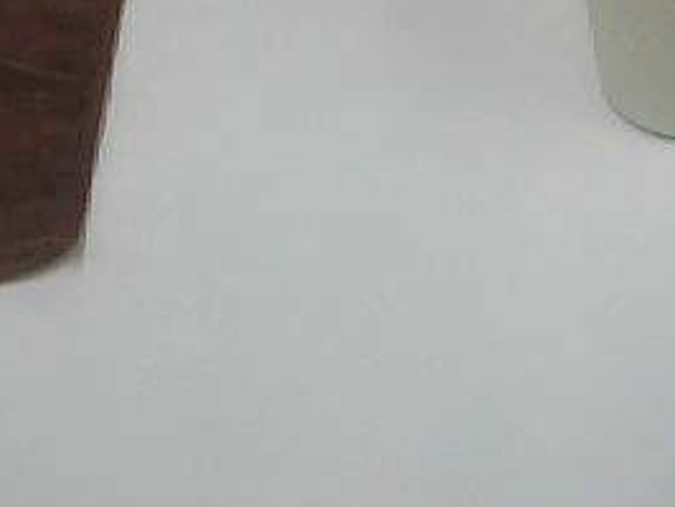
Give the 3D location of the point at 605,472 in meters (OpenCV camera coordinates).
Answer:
(0.083, 0.068, 0.396)

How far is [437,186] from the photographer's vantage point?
1.534 feet

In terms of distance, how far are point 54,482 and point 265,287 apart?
0.099m

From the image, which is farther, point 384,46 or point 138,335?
point 384,46

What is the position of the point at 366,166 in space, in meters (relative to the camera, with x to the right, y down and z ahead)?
(0.011, -0.033, 0.473)

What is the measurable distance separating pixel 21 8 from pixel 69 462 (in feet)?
0.690

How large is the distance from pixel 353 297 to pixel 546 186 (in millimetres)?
87

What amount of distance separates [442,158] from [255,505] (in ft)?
0.517

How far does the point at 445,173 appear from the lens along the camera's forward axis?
471 mm

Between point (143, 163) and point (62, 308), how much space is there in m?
0.070

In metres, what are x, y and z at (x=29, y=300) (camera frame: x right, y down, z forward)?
(-0.106, 0.016, 0.434)

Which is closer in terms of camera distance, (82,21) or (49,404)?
(49,404)

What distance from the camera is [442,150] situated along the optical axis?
18.82 inches

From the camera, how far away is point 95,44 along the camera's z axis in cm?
50.8

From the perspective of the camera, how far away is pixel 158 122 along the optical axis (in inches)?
19.10

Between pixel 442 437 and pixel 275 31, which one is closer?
pixel 442 437

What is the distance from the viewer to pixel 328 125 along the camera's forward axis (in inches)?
19.11

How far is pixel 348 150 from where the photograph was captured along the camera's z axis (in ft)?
1.567

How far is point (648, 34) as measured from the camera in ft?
1.469

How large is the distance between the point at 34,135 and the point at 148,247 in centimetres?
6.9

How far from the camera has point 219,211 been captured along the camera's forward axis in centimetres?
45.9
